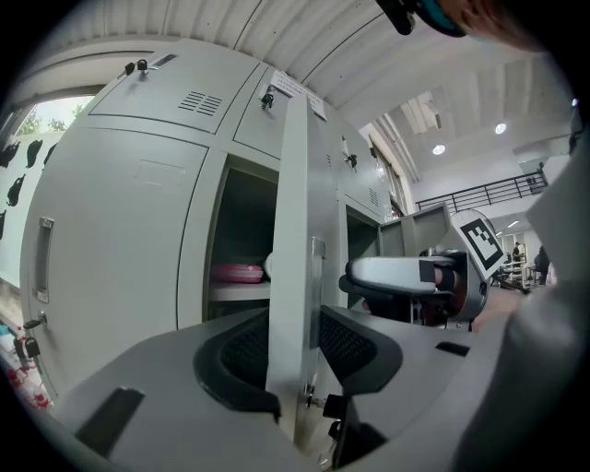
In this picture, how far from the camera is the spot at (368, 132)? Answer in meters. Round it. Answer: 3.06 m.
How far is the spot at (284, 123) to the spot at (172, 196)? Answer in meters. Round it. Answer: 0.29 m.
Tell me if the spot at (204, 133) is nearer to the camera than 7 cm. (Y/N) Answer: N.
